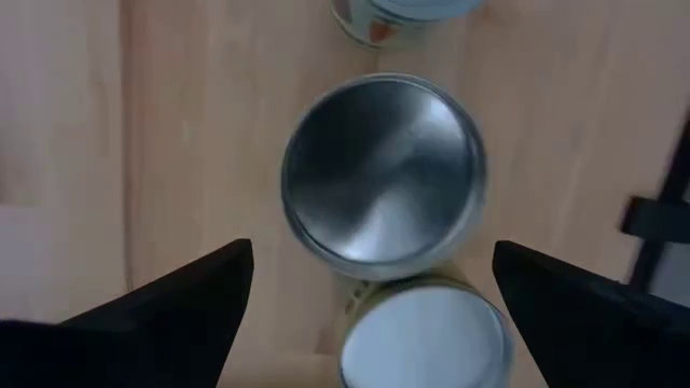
- how far left or right do the fingers have to go to be in line with the silvery-topped can @ (384, 23)
- Right by 0.4 centimeters
- how far ahead of the gripper tips is the silvery-topped can @ (384, 23) along its axis
- Approx. 5.0 centimeters
